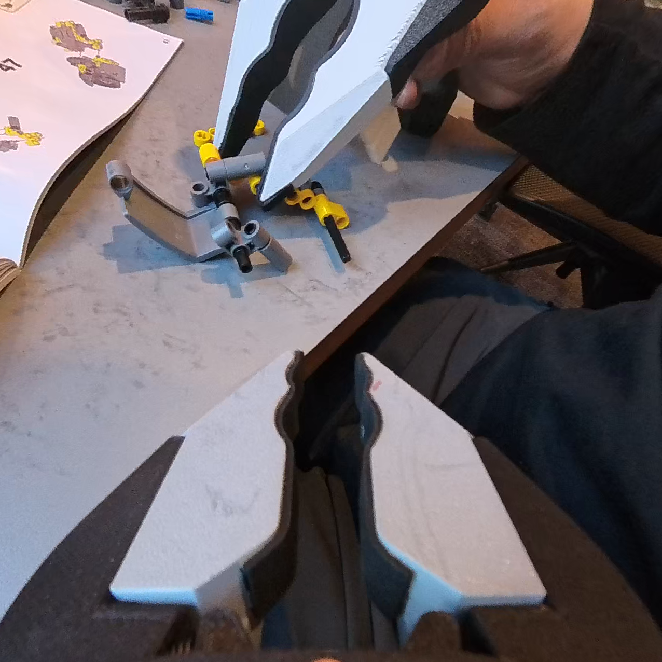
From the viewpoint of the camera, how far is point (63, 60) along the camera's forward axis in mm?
221

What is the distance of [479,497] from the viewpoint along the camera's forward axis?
7.5 centimetres

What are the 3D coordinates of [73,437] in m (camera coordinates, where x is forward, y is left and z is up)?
(0.120, 0.076, -0.033)

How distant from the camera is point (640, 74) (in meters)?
0.239

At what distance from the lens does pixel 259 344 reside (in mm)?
158

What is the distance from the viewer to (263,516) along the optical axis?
0.071 m

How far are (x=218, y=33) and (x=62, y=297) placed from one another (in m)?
0.212

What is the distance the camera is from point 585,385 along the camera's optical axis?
176 mm

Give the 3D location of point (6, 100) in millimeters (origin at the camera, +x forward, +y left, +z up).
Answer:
(182, 128, 87)

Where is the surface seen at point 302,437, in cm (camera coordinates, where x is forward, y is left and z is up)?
(27.7, 2.0, -7.6)

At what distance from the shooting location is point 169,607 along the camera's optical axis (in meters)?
0.056

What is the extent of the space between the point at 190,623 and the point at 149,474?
33mm

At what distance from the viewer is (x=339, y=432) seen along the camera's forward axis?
0.276 metres

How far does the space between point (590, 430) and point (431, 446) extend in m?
0.108

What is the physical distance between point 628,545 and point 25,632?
6.41 inches

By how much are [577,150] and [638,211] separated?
6.2 cm

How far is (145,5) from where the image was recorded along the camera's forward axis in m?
0.273
